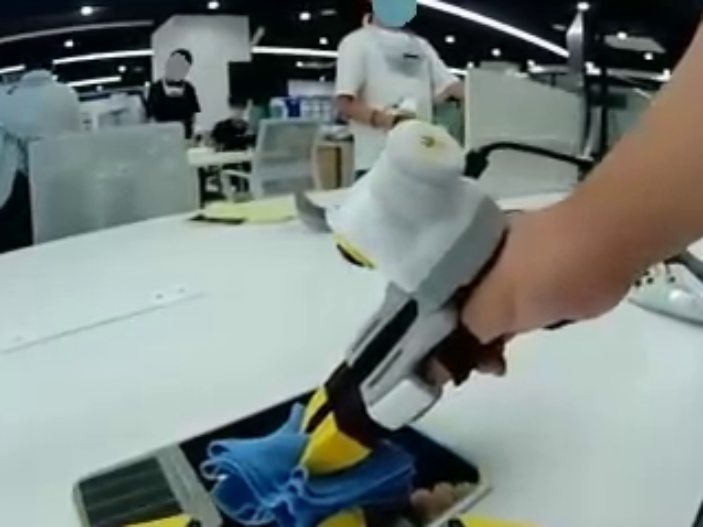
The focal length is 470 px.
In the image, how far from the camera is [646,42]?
15.946 feet

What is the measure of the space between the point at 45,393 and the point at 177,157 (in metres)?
1.013

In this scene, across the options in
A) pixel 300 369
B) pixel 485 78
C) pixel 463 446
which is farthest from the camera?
pixel 485 78

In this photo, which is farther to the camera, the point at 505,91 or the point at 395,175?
the point at 505,91

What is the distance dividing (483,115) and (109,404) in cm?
115.3

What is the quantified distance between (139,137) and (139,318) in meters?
0.849

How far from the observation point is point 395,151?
201 mm

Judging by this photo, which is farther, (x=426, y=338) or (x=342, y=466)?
(x=342, y=466)

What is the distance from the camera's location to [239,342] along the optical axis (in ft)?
1.534

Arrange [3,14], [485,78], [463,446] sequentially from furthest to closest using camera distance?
[3,14] > [485,78] > [463,446]

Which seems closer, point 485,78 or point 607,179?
point 607,179

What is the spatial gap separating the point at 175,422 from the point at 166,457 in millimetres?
47

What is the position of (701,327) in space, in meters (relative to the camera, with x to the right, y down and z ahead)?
(0.486, 0.070, 0.507)

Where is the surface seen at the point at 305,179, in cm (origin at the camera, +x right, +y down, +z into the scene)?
(-30.3, -56.4, 309.9)

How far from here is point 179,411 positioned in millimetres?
348

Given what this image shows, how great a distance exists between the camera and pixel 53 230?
1068 mm

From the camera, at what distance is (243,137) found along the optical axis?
154.39 inches

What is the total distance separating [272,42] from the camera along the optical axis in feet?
18.535

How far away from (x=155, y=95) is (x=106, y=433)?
14.500 feet

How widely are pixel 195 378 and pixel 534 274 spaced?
31.4 cm

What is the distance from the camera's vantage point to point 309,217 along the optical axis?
95.0 centimetres

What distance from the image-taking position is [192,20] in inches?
204.41

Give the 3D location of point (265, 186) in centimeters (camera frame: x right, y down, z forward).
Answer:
(-53.2, -49.0, 288.4)
